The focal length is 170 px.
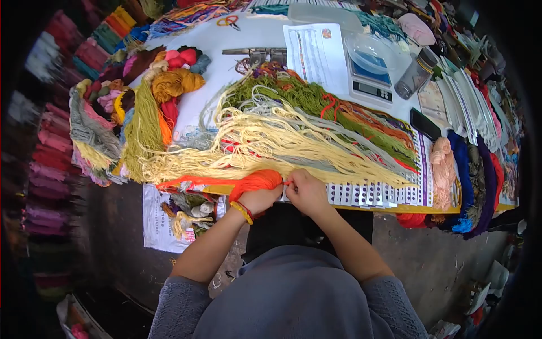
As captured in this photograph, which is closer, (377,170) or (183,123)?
(377,170)

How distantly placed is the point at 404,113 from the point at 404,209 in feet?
1.040

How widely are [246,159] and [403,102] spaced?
561mm

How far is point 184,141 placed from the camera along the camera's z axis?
1.542 feet

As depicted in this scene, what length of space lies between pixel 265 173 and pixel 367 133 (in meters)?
0.284

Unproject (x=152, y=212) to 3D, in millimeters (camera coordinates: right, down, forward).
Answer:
(-837, 269, 1084)

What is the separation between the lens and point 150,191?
1.123 m

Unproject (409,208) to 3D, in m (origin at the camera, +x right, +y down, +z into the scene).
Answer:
(0.403, 0.091, 0.354)

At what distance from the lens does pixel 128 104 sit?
45.5cm

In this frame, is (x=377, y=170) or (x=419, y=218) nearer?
(x=377, y=170)

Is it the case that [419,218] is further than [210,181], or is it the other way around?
[419,218]

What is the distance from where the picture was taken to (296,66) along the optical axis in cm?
46.5

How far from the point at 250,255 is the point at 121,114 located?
2.297 feet

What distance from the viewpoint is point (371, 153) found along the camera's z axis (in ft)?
1.227

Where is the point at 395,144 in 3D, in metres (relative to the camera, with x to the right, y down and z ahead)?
(0.366, -0.090, 0.381)

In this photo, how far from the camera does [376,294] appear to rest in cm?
19.2

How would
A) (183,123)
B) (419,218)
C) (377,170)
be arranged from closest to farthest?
(377,170) → (183,123) → (419,218)

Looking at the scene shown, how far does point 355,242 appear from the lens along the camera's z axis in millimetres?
292

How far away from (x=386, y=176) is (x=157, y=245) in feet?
4.561

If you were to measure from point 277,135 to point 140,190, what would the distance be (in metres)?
1.283

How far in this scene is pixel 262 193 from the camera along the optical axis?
33.7 cm

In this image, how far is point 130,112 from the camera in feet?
1.480

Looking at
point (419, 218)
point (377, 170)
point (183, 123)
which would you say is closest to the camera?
point (377, 170)
